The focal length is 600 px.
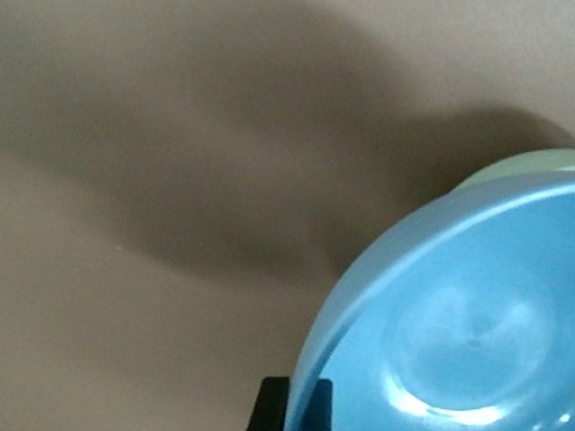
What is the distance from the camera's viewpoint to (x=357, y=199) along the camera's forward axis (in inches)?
10.85

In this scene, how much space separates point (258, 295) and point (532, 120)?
15.3 cm

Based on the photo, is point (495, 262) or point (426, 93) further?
point (426, 93)

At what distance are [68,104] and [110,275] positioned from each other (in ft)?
0.28

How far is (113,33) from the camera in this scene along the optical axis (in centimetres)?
23.3

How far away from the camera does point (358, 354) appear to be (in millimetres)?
182

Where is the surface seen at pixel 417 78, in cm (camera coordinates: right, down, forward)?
(5.5, -5.8, 24.8)

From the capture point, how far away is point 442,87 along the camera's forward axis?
0.822ft

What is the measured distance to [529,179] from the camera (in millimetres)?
123

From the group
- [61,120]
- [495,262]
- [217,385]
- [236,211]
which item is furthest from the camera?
[217,385]

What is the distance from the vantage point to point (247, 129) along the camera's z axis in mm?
256

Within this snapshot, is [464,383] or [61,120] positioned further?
[61,120]

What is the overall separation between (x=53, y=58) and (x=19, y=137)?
3.8 cm

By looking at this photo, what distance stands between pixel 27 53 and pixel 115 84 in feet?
0.11

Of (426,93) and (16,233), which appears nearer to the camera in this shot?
(426,93)

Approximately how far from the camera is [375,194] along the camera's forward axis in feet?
0.90

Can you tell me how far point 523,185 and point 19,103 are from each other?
0.20m

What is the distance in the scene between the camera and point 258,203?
0.898 feet

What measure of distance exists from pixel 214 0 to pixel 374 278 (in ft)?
0.49

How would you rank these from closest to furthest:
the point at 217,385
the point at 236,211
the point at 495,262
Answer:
the point at 495,262 < the point at 236,211 < the point at 217,385

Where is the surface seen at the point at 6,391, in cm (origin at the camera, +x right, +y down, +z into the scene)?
(-14.5, 9.1, 32.2)

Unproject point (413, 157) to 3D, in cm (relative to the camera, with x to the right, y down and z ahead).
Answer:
(5.6, -2.6, 26.6)

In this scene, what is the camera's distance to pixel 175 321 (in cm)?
30.6
